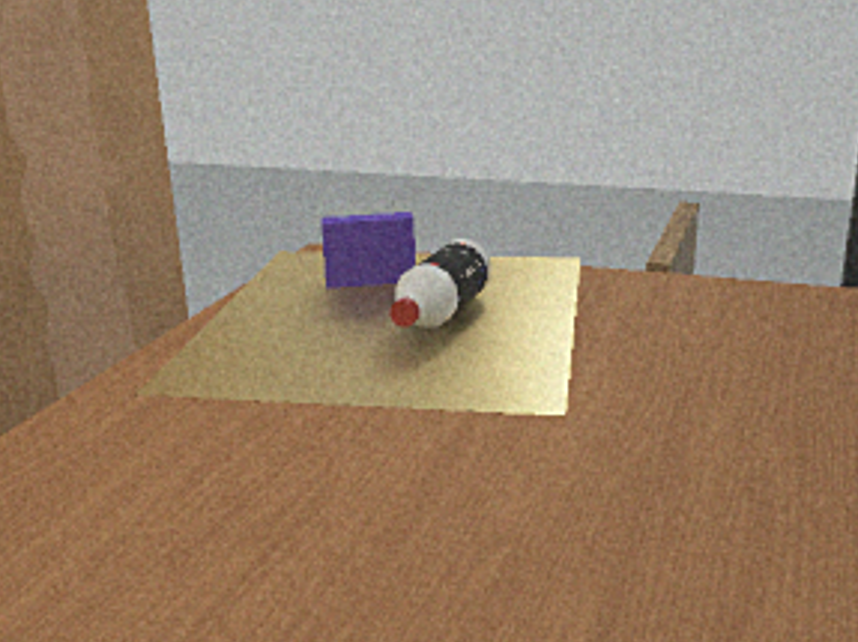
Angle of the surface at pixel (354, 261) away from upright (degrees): 0
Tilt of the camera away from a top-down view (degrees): 69
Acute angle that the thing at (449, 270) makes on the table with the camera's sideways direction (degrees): 65
